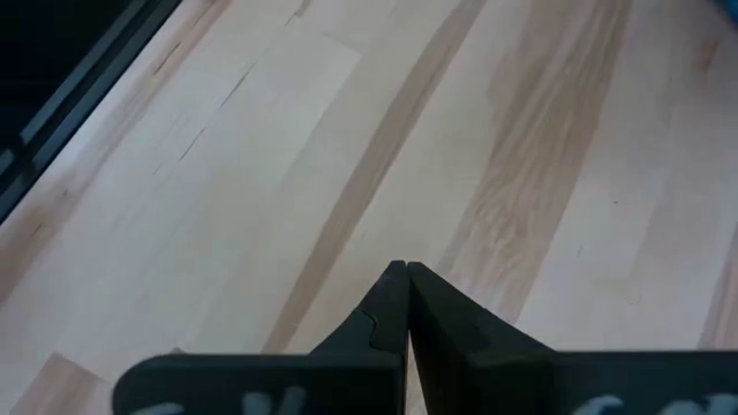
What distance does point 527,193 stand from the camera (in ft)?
0.628

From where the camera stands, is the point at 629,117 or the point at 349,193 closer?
the point at 349,193

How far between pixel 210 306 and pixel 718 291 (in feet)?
0.826

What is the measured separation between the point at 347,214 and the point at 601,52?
17.3cm

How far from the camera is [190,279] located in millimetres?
170

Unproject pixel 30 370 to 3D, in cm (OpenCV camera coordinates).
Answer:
(-14.4, 6.9, 15.8)

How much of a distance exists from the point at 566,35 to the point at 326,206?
168 mm

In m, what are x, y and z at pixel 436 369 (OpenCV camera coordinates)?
(0.013, 0.032, 0.074)

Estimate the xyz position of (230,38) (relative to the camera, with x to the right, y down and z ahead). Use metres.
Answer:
(-0.073, -0.089, 0.194)

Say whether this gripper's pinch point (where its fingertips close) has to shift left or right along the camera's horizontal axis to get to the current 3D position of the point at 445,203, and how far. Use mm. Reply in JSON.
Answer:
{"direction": "right", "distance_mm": 27}

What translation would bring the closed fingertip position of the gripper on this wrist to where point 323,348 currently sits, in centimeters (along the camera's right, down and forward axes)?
(-1.8, 0.4, -4.9)

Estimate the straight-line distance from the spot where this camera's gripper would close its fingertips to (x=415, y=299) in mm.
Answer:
24

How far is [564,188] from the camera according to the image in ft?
0.635

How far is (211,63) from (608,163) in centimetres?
21.4

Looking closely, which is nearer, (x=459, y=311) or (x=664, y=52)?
(x=459, y=311)

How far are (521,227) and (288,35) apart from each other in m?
0.157

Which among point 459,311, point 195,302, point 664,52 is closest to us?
point 459,311

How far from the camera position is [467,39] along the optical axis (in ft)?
0.674

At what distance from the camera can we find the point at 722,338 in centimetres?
18.5

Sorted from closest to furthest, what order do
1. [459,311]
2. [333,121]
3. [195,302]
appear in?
[459,311], [195,302], [333,121]

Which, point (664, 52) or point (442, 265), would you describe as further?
point (664, 52)

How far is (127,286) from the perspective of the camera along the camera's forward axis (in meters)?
0.167

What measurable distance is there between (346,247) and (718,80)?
0.235 meters

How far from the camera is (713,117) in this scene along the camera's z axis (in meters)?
0.210

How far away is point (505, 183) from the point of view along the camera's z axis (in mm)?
191

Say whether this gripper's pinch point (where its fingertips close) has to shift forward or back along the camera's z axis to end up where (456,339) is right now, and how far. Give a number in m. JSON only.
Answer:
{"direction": "back", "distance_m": 0.046}

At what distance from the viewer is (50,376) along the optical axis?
0.519 feet
